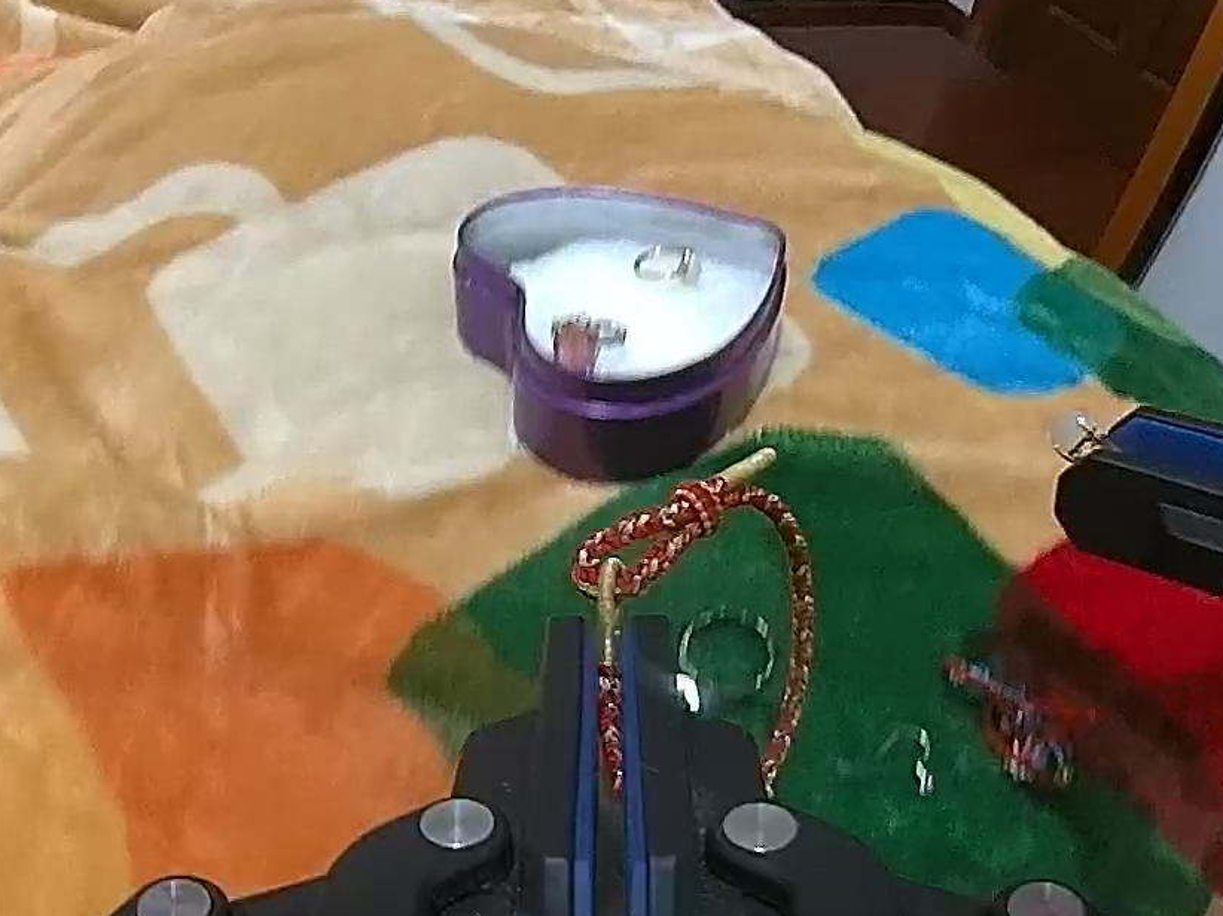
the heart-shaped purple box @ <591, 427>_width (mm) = 94
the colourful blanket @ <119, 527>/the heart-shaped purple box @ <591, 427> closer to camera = colourful blanket
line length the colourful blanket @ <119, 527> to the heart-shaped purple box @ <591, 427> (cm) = 11.9
